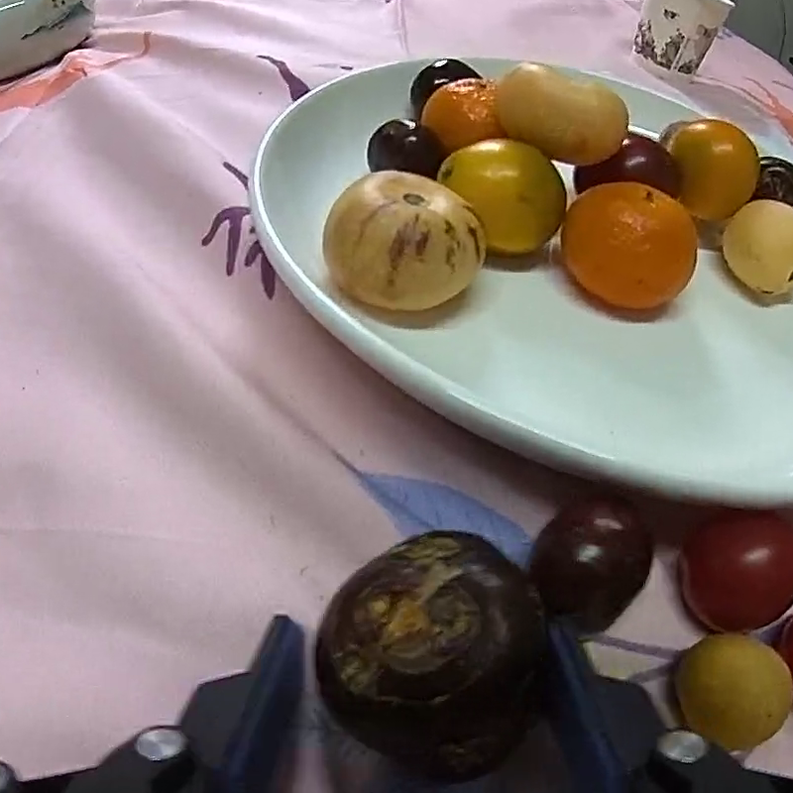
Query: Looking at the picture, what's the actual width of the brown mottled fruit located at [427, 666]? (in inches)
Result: 1.8 in
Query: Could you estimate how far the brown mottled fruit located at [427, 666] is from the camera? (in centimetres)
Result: 10.1 cm
